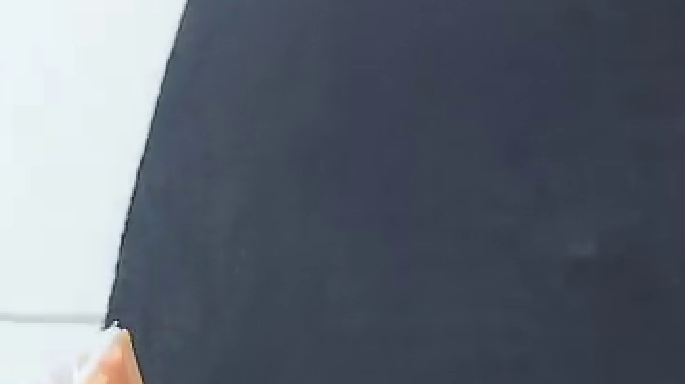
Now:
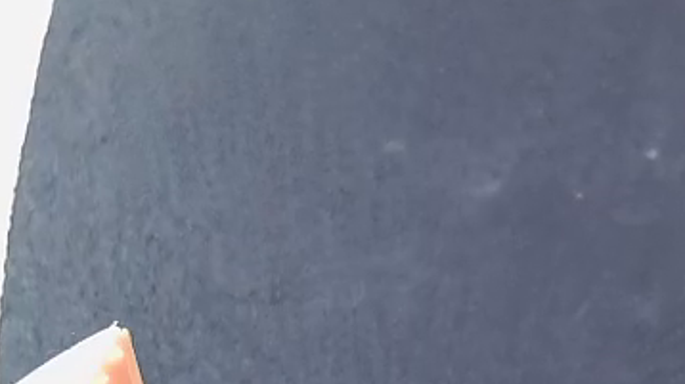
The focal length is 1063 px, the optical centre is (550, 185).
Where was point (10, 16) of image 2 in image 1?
[130, 26]
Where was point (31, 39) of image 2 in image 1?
[151, 52]
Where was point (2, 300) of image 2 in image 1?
[108, 298]
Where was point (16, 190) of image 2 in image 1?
[129, 195]
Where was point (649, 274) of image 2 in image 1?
out of view
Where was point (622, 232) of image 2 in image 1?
out of view
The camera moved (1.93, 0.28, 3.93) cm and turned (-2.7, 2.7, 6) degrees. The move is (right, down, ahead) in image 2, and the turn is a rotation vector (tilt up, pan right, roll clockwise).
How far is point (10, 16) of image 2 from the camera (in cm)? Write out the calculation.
In image 1: (130, 26)
Lens distortion: too large to triangulate
Depth ≈ 50.4 cm
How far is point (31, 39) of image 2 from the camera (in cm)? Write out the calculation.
In image 1: (151, 52)
Lens distortion: too large to triangulate
Depth ≈ 49.1 cm
